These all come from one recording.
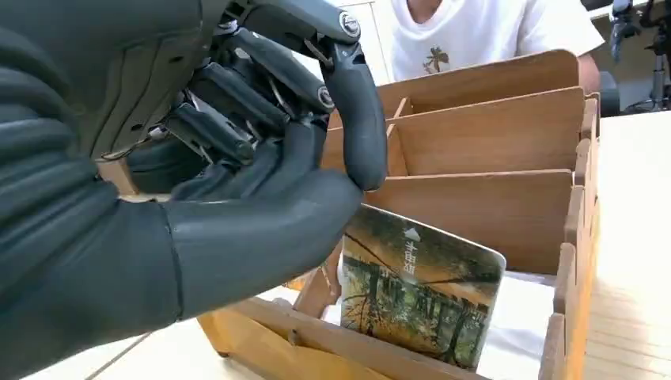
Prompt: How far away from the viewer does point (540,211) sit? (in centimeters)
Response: Depth: 14.5 cm.

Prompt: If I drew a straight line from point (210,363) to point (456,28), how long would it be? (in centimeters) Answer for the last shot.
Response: About 77.7 cm apart.

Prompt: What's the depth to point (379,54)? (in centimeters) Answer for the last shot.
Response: The camera is 55.9 cm from point (379,54).

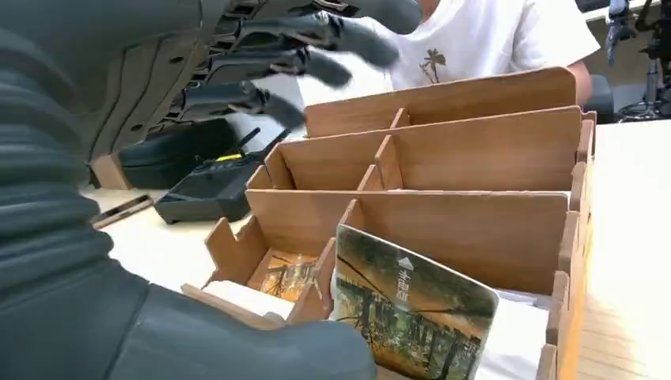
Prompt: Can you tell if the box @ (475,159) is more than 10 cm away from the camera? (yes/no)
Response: yes

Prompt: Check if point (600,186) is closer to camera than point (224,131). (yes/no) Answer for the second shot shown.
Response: yes

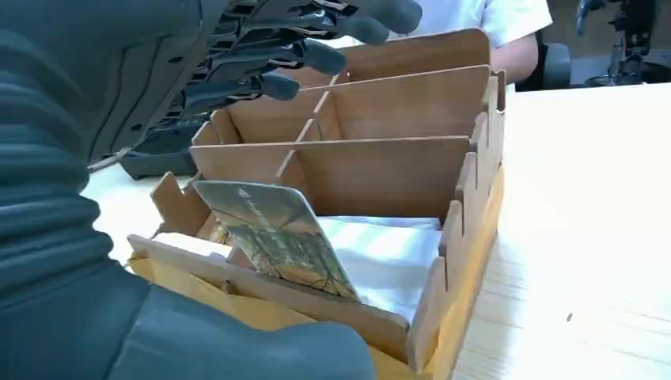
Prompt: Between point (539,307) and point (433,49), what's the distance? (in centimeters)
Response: I get 16.3 cm.

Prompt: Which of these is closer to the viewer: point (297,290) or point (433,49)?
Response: Point (297,290).

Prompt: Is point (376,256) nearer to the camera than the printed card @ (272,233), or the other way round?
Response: The printed card @ (272,233), I think.

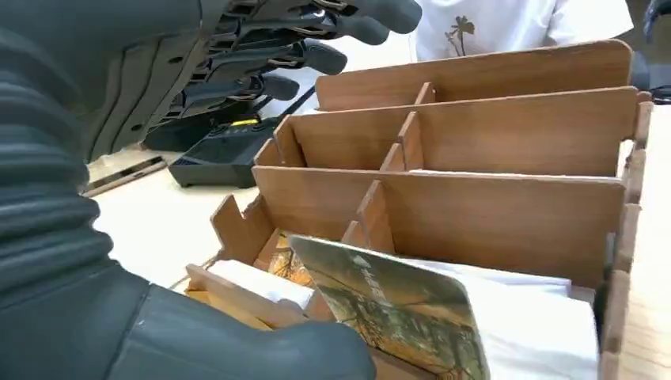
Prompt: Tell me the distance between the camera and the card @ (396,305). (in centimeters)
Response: The camera is 9.4 cm from the card @ (396,305).

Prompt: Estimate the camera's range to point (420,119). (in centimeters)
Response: Its depth is about 19.9 cm.

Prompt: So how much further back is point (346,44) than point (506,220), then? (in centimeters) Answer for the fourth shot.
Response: Estimated 30.0 cm.

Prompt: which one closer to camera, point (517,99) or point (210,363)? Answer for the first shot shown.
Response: Looks like point (517,99).

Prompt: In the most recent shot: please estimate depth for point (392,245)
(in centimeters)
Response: I'd estimate 19.4 cm.

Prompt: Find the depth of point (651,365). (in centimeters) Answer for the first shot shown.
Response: Looks like 15.9 cm.

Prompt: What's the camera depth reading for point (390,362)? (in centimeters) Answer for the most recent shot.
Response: Somewhere near 11.7 cm.

